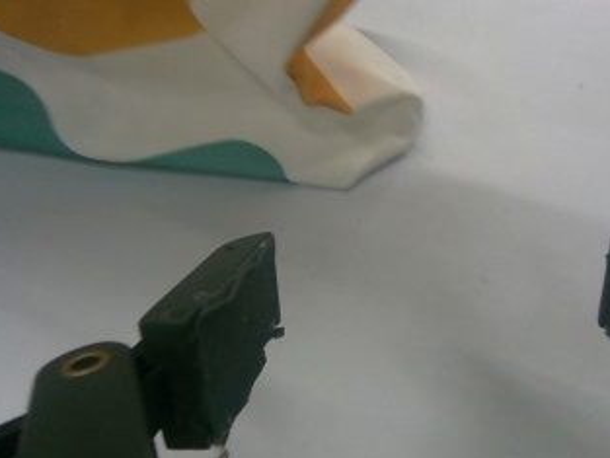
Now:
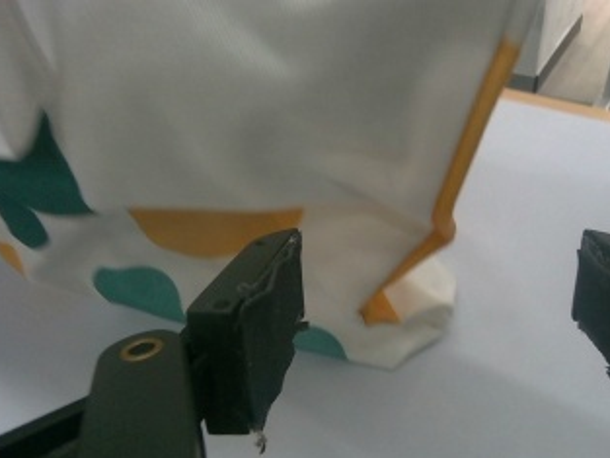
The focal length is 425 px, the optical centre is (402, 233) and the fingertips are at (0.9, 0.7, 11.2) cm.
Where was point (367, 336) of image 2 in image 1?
[312, 145]
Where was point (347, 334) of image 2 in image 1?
[285, 142]
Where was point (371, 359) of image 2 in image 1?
[319, 177]
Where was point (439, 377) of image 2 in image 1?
[409, 196]
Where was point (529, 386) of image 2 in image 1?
[521, 196]
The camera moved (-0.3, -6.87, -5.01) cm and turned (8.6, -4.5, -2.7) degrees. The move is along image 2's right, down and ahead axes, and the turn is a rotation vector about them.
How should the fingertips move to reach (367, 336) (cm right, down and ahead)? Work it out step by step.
In image 1: (312, 145)
Lens distortion: small
With the camera's turn undone = (312, 145) rotated by (-8.6, 4.5, 2.7) degrees = (350, 207)
Shift in y = 207 - 336 = -129 px
Pixels from centre = 207 - 233 = -26 px
Depth = (focal length × move down - pixels from centre × move ahead) / shift = (425 × (-6.87) - (-26) × (-5.01)) / (-129) = (-2919.75 - 130.26) / (-129) = -3050.01 / (-129) = 23.6 cm
Right of the camera = (x - centre x) × depth / focal length = (367 - 402) × 23.6 / 425 = -1.9 cm
Down from the camera = (y - centre y) × depth / focal length = (336 - 233) × 23.6 / 425 = 5.7 cm
Offset = (right, down, depth) - fingertips = (-1.9, 5.7, 23.6) - (0.9, 0.7, 11.2) = (-2.8, 5.0, 12.4) cm
Between the fingers? no
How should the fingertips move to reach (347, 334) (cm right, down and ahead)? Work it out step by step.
In image 1: (285, 142)
Lens distortion: small
With the camera's turn undone = (285, 142) rotated by (-8.6, 4.5, 2.7) degrees = (325, 204)
Shift in y = 204 - 334 = -130 px
Pixels from centre = 204 - 233 = -29 px
Depth = (focal length × move down - pixels from centre × move ahead) / shift = (425 × (-6.87) - (-29) × (-5.01)) / (-130) = (-2919.75 - 145.29) / (-130) = -3065.04 / (-130) = 23.6 cm
Right of the camera = (x - centre x) × depth / focal length = (347 - 402) × 23.6 / 425 = -3.1 cm
Down from the camera = (y - centre y) × depth / focal length = (334 - 233) × 23.6 / 425 = 5.6 cm
Offset = (right, down, depth) - fingertips = (-3.1, 5.6, 23.6) - (0.9, 0.7, 11.2) = (-4.0, 4.9, 12.4) cm
Between the fingers? no
